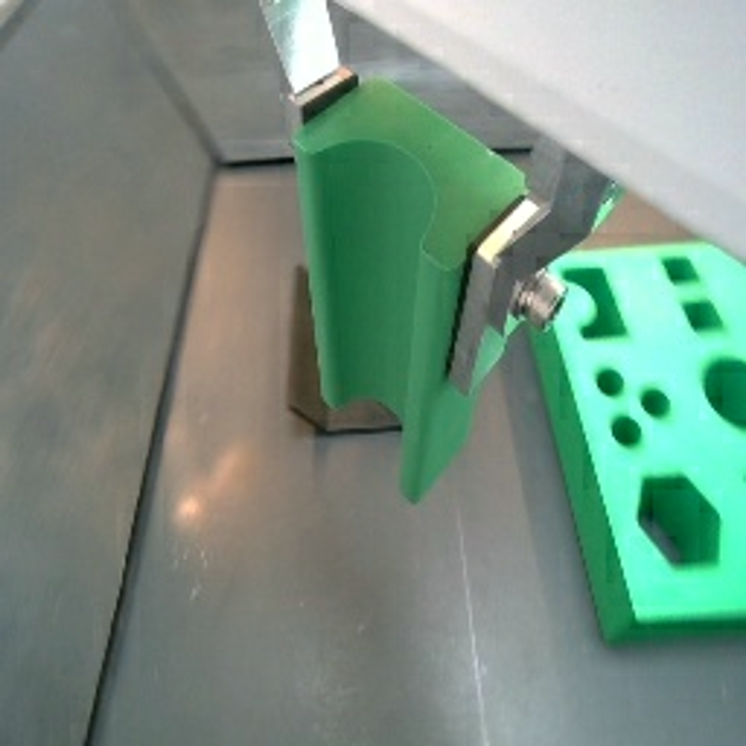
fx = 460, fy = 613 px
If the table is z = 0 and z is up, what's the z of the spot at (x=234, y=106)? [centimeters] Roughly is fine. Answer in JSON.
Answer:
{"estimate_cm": 4}
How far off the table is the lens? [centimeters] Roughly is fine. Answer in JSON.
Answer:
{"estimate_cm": 33}
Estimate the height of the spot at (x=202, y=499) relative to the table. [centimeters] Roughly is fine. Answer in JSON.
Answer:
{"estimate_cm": 0}
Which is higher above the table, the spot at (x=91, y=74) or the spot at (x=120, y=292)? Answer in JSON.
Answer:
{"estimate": "spot at (x=91, y=74)"}
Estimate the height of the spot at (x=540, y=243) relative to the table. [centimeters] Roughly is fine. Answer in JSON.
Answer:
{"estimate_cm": 26}
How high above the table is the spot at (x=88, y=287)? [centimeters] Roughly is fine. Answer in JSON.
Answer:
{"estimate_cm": 6}
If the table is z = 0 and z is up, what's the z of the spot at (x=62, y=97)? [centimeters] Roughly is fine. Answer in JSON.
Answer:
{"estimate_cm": 11}
